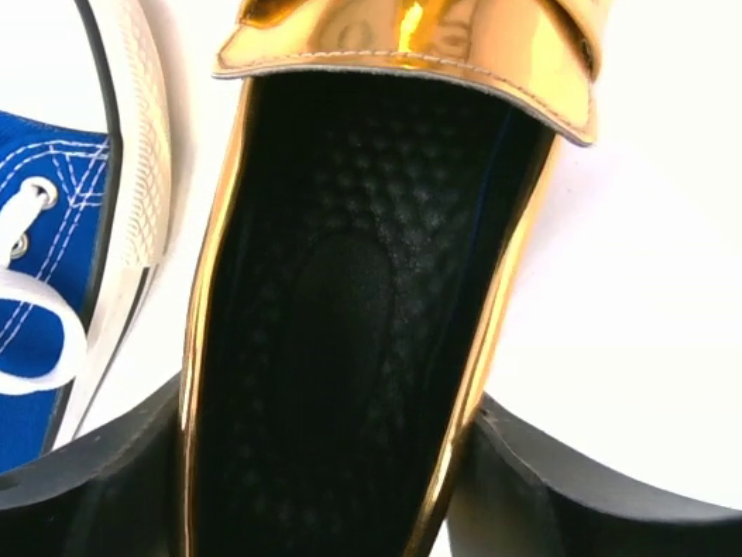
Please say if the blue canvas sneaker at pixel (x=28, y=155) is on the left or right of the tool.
left

